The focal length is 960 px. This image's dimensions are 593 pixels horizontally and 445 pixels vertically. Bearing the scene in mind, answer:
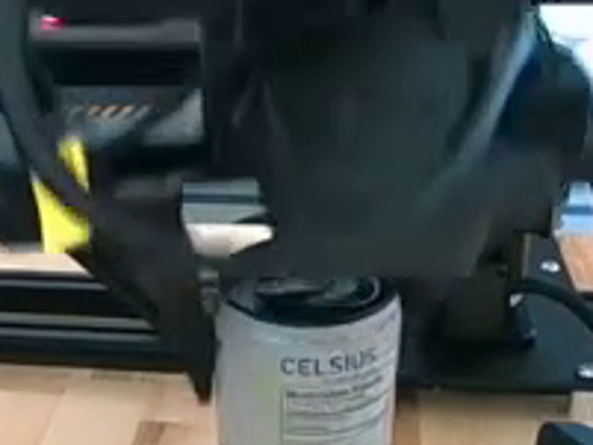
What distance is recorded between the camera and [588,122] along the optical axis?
0.266 metres

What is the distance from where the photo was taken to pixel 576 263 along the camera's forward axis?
0.631 meters

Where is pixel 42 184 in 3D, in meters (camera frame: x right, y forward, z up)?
(-0.062, 0.229, 0.009)

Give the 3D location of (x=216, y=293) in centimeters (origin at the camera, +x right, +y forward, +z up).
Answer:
(-2.5, 29.3, -2.2)

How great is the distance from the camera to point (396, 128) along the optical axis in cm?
21.6

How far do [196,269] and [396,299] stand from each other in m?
0.059

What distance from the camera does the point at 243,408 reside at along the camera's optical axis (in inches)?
10.93

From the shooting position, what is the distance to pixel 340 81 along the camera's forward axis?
218mm

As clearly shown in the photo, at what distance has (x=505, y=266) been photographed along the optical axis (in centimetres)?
49.9

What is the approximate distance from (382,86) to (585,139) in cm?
7.5

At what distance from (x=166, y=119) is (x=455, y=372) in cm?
27.8

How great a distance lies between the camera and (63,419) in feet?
1.567

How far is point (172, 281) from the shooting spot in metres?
0.273

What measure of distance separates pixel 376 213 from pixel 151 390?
0.305m

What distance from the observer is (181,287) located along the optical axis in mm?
275

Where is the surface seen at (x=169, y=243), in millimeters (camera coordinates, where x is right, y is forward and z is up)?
(-35, 261, -6)

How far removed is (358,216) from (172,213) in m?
0.055
